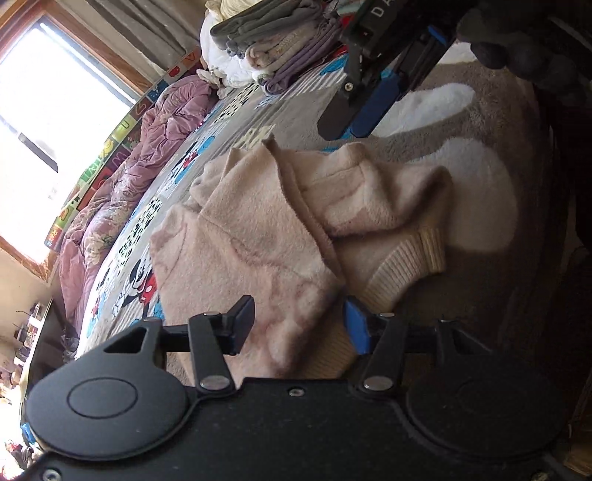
Between the spot at pixel 194,282 and the spot at pixel 393,149, the object deeper in the scene is the spot at pixel 194,282.
The camera is separated from the spot at pixel 299,216 by 19.4 cm.
Seen from the camera, the spot at pixel 228,387 lies at a depth of 5.8 cm.
